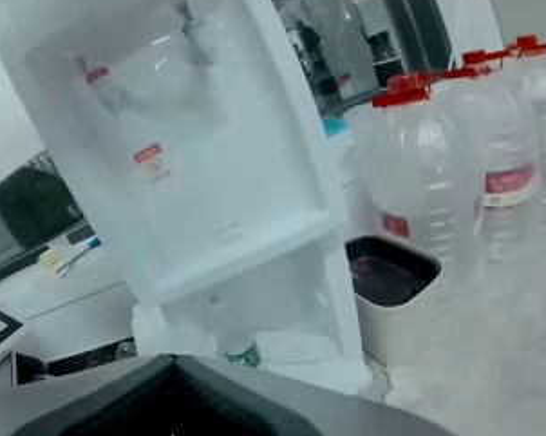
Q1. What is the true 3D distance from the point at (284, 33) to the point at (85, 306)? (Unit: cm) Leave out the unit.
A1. 82.1

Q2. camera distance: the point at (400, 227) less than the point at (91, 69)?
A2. Nope.

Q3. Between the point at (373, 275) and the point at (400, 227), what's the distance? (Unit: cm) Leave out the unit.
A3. 12.5

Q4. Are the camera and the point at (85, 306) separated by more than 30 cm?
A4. Yep.

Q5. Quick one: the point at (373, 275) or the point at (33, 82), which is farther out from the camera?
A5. point at (373, 275)

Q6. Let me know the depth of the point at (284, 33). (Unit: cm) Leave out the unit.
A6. 27.7

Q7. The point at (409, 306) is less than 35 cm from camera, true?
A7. Nope.

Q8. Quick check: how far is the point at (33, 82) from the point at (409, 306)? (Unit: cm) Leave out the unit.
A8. 64.5

